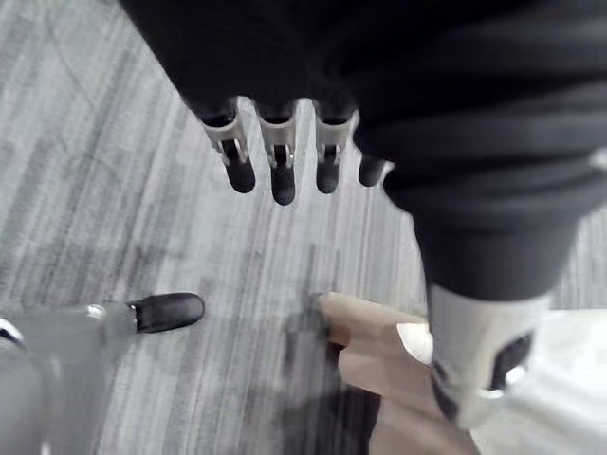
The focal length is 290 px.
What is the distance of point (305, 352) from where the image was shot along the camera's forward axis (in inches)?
25.23

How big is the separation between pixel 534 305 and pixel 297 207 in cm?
62.0

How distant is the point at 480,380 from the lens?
0.257 feet

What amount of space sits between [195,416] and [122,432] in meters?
0.12

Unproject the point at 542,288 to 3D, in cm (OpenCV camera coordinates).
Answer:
(5.4, 1.2, 6.7)

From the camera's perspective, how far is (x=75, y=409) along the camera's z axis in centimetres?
22.5

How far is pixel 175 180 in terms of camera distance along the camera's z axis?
0.58 meters

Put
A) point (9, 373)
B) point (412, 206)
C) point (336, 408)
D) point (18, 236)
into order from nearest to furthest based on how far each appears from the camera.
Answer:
point (412, 206), point (9, 373), point (18, 236), point (336, 408)

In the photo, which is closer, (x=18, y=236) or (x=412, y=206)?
(x=412, y=206)

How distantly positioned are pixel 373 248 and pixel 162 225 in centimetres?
50.0

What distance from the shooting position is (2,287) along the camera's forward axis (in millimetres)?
449

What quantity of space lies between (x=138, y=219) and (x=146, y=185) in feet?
0.22

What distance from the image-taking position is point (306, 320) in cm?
65.2

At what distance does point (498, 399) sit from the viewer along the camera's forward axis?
3.05 inches

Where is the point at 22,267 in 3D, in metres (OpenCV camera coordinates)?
(-0.471, 0.050, 0.464)

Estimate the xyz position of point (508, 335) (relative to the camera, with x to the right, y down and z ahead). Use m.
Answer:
(0.051, 0.026, 0.075)

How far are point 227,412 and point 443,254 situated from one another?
628mm

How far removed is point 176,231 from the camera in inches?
22.22

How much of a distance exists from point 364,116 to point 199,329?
1.918 feet

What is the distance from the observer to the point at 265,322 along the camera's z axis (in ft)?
2.00

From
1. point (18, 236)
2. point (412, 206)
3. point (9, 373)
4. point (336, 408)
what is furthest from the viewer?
point (336, 408)
